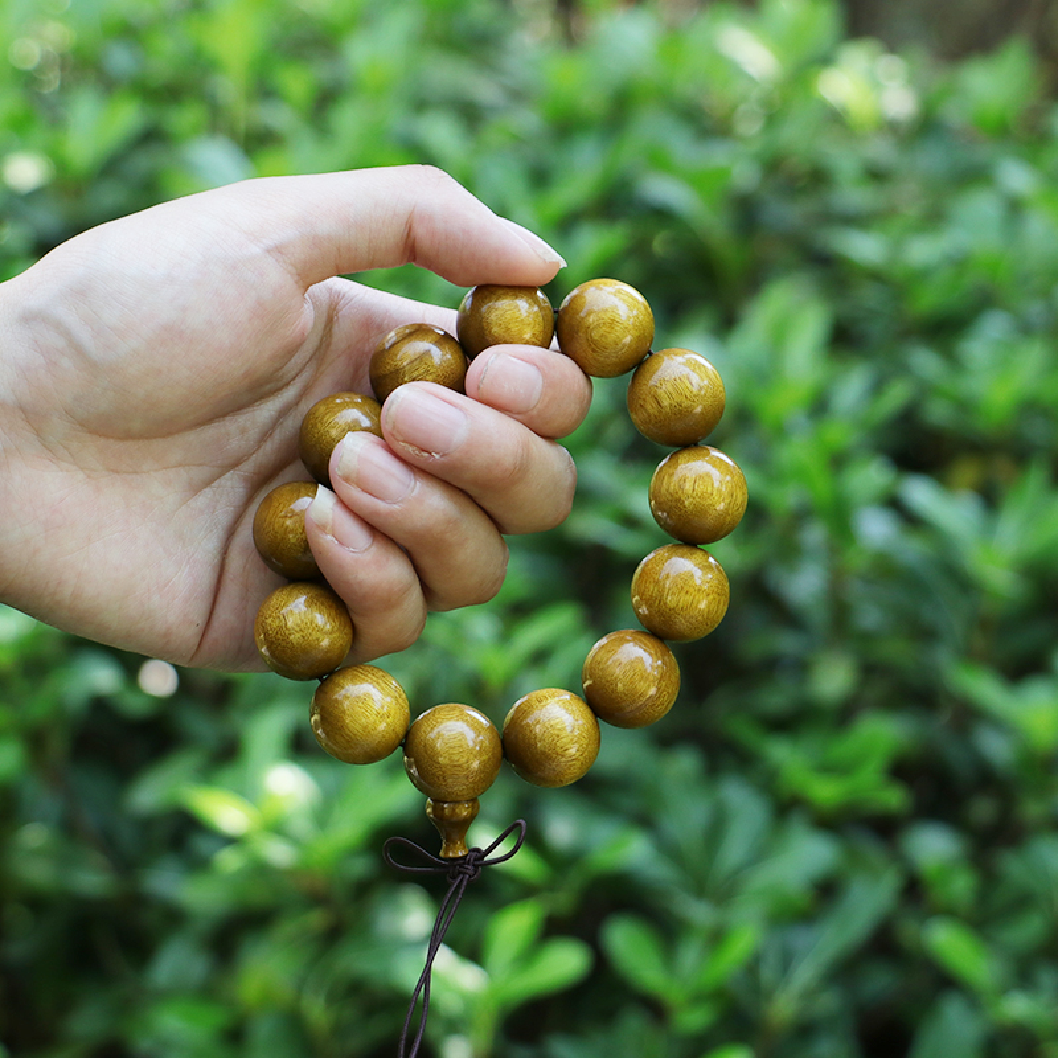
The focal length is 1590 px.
- grip width for the wooden bead bracelet located at <615, 660>: 79 mm
- width across the round wooden bead located at <630, 679>: 17 mm
- viewer distance to the wooden bead bracelet located at <615, 660>: 279 mm
- distance camera to the round wooden bead located at <630, 679>: 278 mm
